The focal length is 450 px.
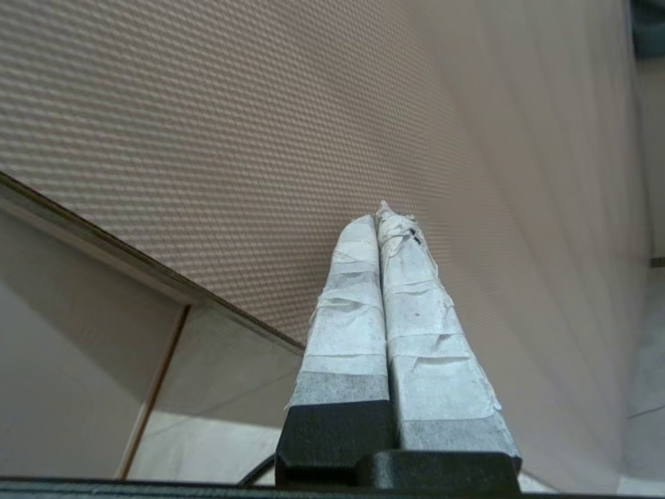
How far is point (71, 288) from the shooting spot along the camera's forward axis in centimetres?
123.9

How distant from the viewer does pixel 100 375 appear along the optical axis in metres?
1.271

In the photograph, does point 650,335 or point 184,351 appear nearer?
point 650,335

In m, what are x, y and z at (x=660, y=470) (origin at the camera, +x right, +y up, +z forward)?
(0.485, -0.327, 0.640)

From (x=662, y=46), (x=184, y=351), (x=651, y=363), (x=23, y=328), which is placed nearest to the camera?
(x=662, y=46)

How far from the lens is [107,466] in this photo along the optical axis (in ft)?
4.076

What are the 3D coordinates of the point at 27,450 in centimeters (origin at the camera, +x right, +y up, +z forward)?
(-75.1, -49.4, 109.8)

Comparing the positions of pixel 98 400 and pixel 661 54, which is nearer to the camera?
pixel 661 54

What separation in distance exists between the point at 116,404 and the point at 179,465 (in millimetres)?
268

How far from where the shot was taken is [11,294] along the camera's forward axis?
1.122 metres

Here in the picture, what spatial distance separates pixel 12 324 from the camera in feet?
3.656

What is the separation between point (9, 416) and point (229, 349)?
0.542 meters

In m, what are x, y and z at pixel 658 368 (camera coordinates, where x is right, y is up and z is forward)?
(0.527, -0.192, 0.702)

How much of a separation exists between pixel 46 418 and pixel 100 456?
19.0 centimetres

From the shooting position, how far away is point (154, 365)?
1400mm

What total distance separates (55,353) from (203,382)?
392 millimetres

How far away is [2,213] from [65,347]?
379mm

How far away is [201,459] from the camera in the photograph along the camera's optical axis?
45.79 inches

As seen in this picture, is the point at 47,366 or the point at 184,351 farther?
the point at 184,351

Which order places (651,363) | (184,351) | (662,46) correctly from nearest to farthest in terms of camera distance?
(662,46)
(651,363)
(184,351)

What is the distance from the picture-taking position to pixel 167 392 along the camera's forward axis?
53.94 inches

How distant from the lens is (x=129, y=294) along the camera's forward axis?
53.88 inches

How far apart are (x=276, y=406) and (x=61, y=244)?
726 mm
